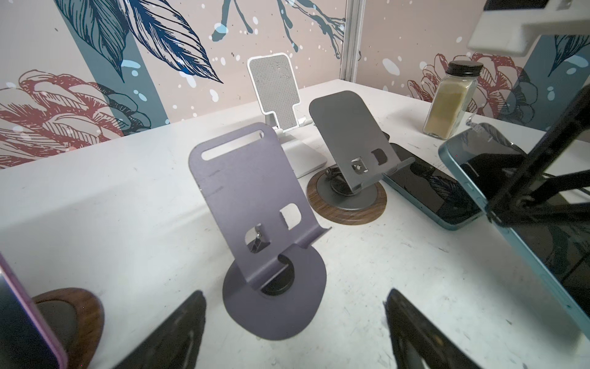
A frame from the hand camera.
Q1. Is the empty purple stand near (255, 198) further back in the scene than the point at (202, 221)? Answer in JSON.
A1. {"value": false}

